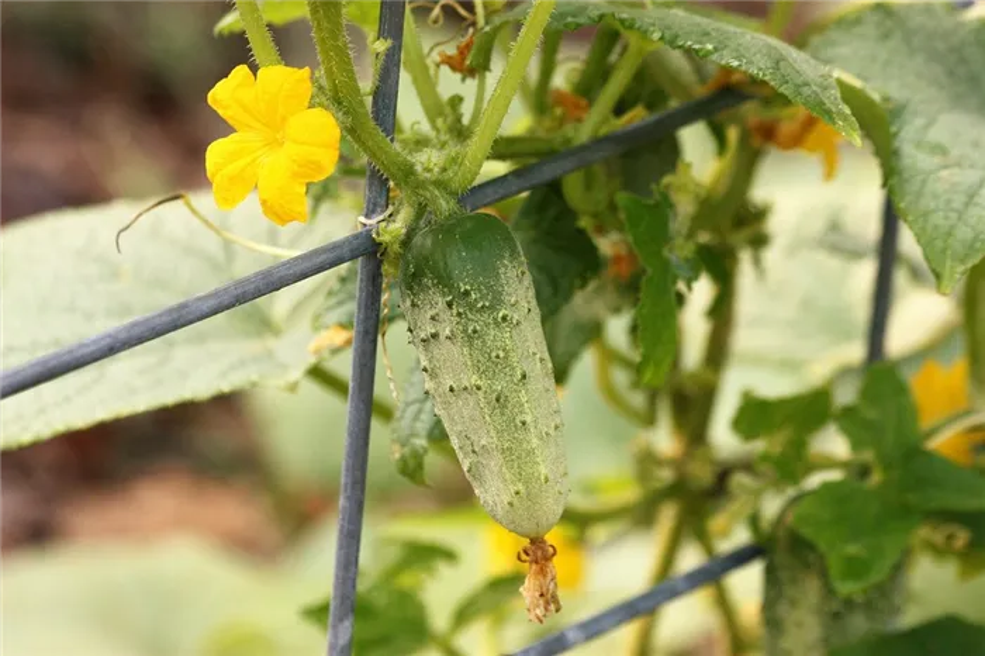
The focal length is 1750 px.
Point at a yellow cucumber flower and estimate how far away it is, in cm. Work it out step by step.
Location: (270, 141)
Edge pixels: (266, 66), (276, 223)
Size in the image = sqrt((276 - 266)^2 + (223 - 66)^2) = 157 px
Real size: about 4.2 cm
Distance = focal length * real size / size in the image = 1750 * 4.2 / 157 = 46.8 cm
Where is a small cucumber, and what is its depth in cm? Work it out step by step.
Location: (487, 366)
Edge pixels: (448, 220), (535, 538)
Size in the image = sqrt((535 - 448)^2 + (538 - 220)^2) = 330 px
Real size: about 9.2 cm
Distance = focal length * real size / size in the image = 1750 * 9.2 / 330 = 48.8 cm
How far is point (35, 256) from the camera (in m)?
0.684
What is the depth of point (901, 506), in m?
0.614
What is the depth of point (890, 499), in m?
0.615
